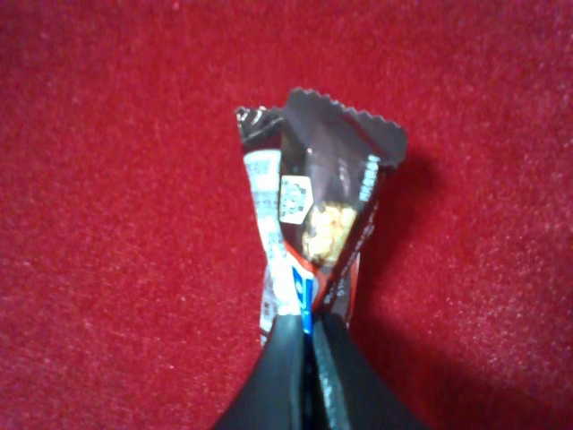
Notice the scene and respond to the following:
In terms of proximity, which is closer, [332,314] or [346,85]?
[332,314]

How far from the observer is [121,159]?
144 millimetres

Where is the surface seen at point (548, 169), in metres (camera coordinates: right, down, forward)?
(0.066, -0.012, 0.141)

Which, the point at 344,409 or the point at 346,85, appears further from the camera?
the point at 346,85

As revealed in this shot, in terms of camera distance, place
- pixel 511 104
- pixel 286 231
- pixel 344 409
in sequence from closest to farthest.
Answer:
pixel 344 409, pixel 286 231, pixel 511 104

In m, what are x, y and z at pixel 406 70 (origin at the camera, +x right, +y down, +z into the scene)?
(0.030, -0.037, 0.140)

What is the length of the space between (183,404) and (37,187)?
70 millimetres

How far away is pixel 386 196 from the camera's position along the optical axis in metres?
0.143

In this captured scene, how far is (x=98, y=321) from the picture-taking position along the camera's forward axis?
0.483ft

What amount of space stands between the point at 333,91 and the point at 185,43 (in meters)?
0.040

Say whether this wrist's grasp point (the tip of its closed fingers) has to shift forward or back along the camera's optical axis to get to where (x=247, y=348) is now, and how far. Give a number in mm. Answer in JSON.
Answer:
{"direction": "forward", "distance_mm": 26}

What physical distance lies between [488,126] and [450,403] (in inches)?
2.87

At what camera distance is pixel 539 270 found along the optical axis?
0.467ft

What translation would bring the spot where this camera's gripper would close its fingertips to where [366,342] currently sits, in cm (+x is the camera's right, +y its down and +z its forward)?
(1.8, 0.4, 2.5)

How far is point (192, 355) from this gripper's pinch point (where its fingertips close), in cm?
4.0

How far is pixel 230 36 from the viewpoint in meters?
0.141

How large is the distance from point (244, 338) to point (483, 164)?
0.253ft

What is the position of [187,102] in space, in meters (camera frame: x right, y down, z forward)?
(-0.026, -0.029, 0.143)

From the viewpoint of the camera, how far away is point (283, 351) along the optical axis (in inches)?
3.85

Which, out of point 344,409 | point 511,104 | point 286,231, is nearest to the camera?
point 344,409

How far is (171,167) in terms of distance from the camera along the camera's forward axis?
0.144 m

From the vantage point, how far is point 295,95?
121 millimetres

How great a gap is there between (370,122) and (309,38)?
0.032 meters

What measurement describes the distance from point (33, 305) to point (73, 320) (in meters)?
0.011

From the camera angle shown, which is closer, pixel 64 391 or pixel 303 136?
pixel 303 136

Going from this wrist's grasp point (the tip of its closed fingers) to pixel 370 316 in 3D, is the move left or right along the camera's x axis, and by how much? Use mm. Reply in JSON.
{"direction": "right", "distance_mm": 19}

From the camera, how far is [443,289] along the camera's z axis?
0.143 m
